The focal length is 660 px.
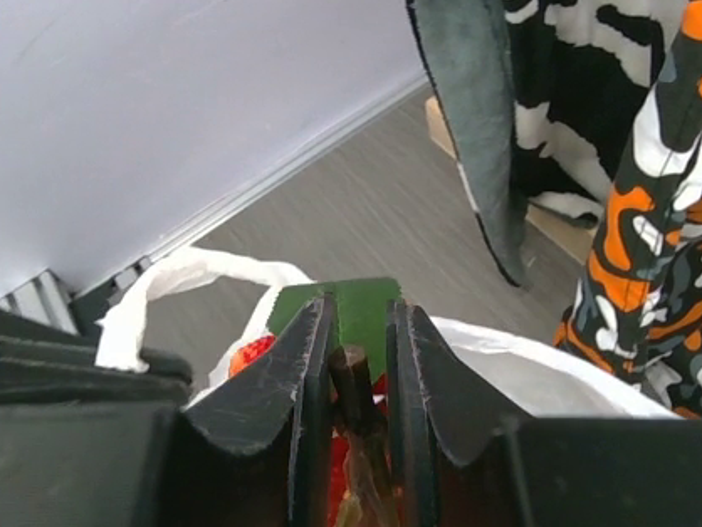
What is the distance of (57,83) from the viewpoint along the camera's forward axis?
566 millimetres

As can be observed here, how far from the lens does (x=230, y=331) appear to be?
2.009ft

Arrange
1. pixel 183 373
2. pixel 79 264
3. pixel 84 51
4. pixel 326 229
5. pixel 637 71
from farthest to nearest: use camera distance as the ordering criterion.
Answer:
pixel 79 264, pixel 326 229, pixel 84 51, pixel 637 71, pixel 183 373

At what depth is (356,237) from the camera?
2.073 feet

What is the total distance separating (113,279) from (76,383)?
1.579 feet

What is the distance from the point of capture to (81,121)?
601 millimetres

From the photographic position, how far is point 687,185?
0.732 ft

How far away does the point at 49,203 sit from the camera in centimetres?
64.2

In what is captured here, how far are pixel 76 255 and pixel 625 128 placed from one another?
551 millimetres

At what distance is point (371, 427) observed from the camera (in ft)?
0.458

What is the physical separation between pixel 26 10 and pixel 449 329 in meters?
0.436

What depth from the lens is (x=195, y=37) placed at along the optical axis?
60.4 centimetres

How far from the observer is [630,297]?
0.933 feet

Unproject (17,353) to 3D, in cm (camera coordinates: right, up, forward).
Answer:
(-11.6, -3.1, 23.5)

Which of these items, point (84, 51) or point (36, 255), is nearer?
point (84, 51)

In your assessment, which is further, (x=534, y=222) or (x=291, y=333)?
(x=534, y=222)

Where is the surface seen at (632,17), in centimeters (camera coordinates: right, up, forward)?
(16.6, 14.5, 37.4)

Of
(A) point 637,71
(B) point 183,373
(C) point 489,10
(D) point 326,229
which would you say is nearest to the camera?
(B) point 183,373

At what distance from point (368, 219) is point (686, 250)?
0.313 metres

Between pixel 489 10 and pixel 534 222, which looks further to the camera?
pixel 534 222

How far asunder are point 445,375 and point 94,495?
0.235 ft

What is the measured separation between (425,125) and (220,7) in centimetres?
23.4

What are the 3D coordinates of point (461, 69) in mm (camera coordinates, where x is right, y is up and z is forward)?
(60, 106, 353)
